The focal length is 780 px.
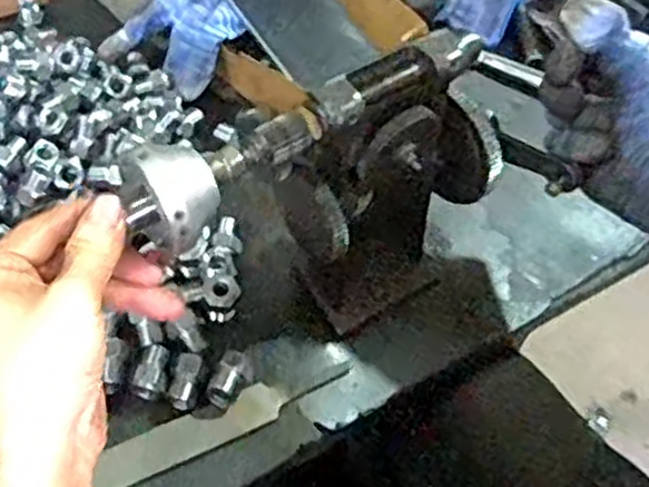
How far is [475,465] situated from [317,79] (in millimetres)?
299

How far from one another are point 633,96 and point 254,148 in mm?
200

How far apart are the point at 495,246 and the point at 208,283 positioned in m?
0.203

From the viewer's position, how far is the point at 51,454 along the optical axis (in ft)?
0.909

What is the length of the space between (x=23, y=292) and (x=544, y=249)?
380 mm

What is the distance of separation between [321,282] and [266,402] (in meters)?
0.087

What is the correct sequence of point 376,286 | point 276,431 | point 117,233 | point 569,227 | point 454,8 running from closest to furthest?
1. point 117,233
2. point 276,431
3. point 376,286
4. point 569,227
5. point 454,8

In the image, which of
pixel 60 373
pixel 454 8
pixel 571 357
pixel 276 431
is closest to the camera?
pixel 60 373

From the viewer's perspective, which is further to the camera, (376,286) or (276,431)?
(376,286)

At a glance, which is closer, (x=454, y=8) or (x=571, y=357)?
(x=454, y=8)

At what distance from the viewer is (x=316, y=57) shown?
60.0cm

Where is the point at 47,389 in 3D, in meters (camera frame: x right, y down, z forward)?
(-0.103, 0.055, 0.281)

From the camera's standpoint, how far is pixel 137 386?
17.73 inches

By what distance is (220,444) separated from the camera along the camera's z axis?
456 mm

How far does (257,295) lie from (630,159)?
8.77 inches

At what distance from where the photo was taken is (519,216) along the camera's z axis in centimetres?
57.9

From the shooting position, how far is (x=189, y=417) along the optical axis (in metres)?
0.455

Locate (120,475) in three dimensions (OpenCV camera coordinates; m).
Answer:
(-0.114, 0.129, 0.431)

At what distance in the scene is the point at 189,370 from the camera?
0.458 metres

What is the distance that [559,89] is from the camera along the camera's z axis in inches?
18.40

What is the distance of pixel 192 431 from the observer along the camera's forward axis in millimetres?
453

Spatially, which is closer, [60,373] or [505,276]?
[60,373]

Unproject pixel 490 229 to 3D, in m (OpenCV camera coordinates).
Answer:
(0.111, -0.011, 0.571)
